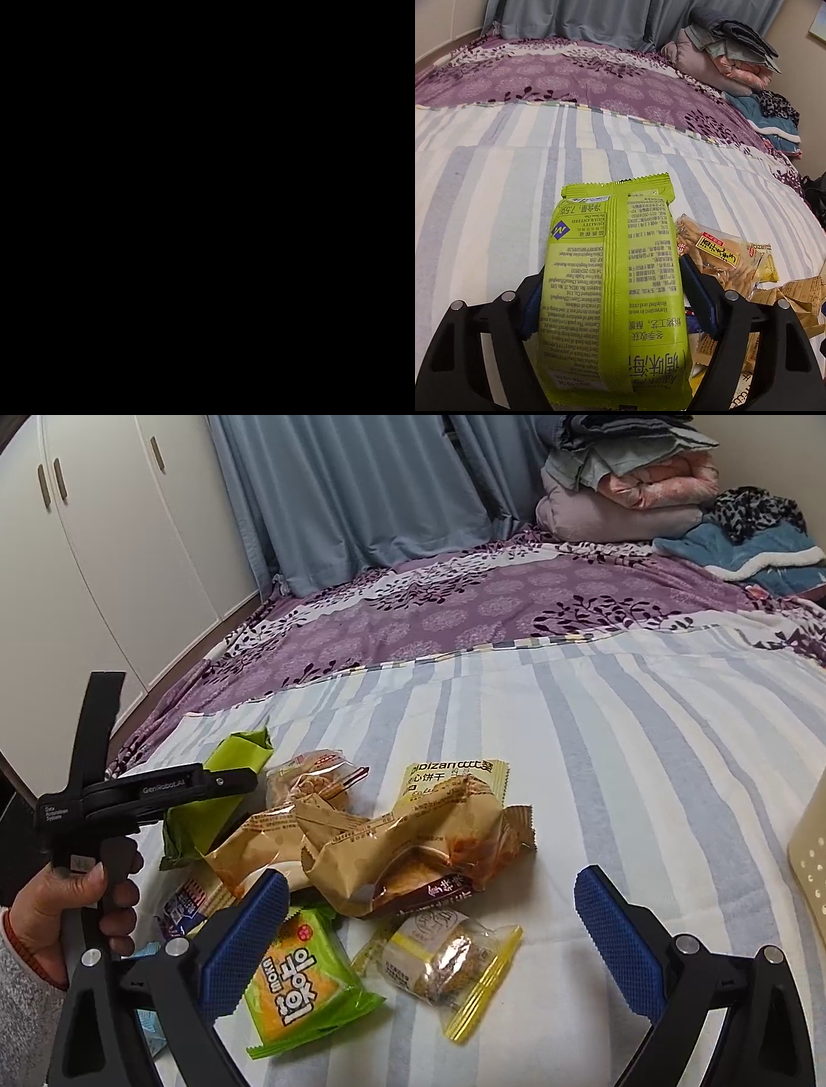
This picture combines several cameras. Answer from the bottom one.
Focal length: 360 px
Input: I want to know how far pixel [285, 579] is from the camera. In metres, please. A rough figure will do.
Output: 1.31 metres
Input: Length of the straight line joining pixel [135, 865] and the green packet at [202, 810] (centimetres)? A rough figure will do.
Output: 7 centimetres
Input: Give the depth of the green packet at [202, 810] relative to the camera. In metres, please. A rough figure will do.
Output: 0.22 metres
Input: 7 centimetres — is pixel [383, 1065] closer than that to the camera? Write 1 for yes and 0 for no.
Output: 0
